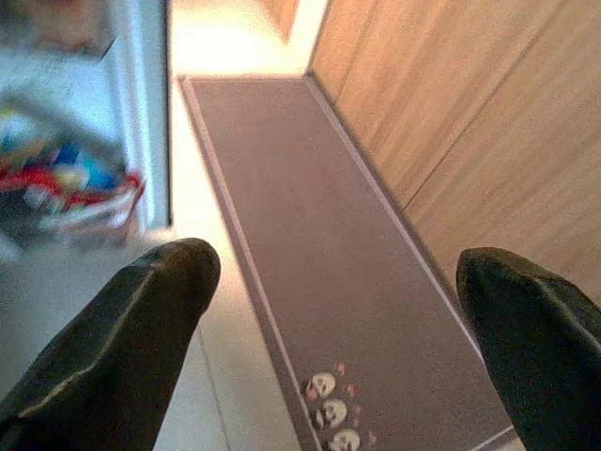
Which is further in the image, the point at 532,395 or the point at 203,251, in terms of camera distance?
the point at 203,251

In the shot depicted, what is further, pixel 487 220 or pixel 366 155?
pixel 366 155

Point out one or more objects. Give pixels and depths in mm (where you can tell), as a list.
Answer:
- grey mat [329,236]
- wooden cabinet [470,122]: 828 mm

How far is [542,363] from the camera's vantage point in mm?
69

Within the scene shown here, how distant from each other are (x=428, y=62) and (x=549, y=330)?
0.96 meters

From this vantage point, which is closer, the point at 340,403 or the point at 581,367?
the point at 581,367

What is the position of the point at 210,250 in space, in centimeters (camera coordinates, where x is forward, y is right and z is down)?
(10.2, -2.4, 0.8)

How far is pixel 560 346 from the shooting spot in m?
0.06

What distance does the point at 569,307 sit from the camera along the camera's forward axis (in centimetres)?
6.6

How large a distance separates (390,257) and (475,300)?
90.0cm

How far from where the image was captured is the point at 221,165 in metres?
1.03

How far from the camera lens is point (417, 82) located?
3.081ft

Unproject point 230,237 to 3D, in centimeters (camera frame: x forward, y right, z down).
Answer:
(93.2, -17.1, 3.8)

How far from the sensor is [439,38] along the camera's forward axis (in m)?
0.86

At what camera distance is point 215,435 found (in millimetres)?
714

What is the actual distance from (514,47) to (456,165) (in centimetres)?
26.7

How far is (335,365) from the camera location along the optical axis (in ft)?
2.62

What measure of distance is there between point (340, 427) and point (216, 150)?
0.74 meters
